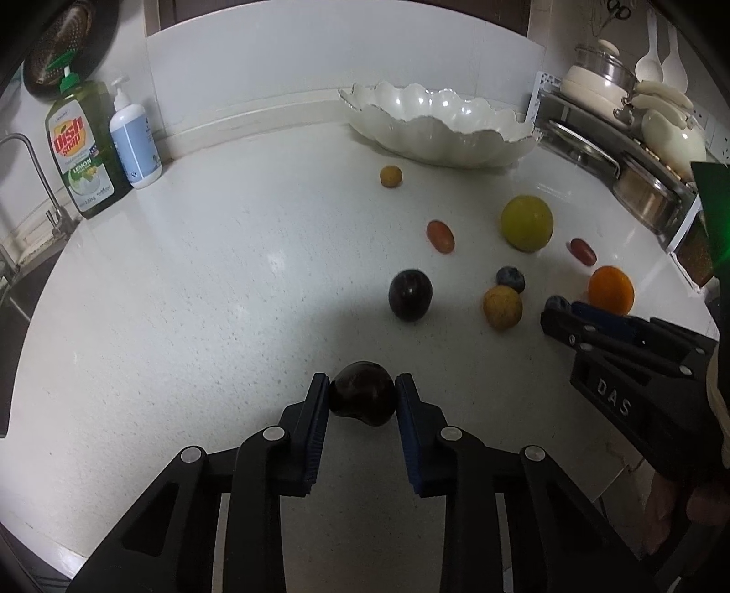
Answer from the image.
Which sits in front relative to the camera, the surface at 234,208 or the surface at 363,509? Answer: surface at 363,509
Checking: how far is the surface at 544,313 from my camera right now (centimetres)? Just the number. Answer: 16.0
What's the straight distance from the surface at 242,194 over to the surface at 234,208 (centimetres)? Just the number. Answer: 2.7
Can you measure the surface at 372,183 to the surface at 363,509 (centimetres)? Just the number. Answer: 26.6
